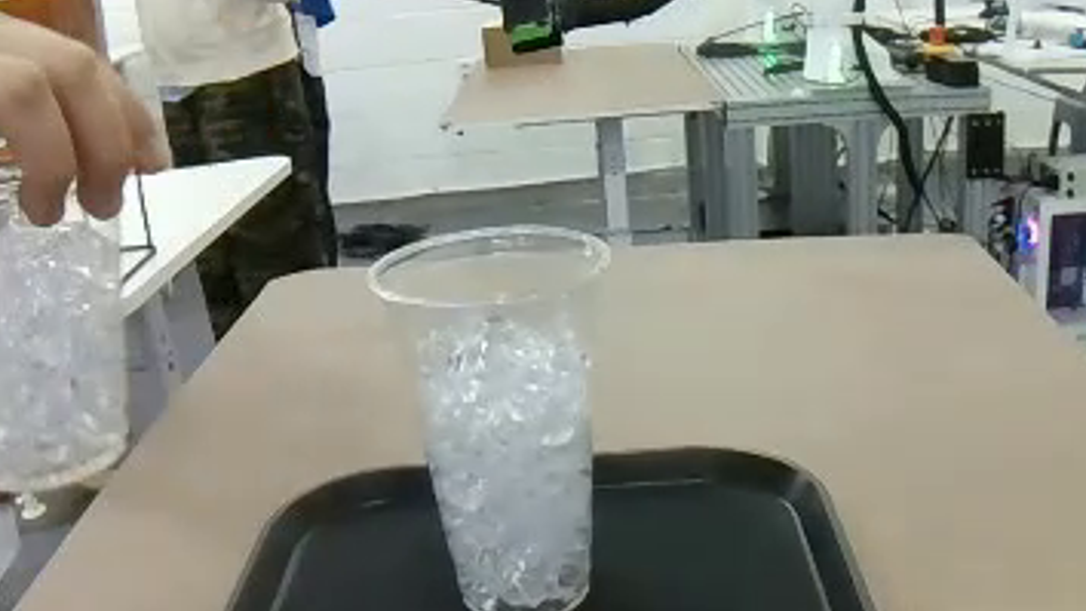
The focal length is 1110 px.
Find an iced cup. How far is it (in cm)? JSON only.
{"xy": [507, 428], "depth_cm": 41.0}
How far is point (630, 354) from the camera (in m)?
0.703
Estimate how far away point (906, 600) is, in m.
0.450
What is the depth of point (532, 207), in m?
4.101
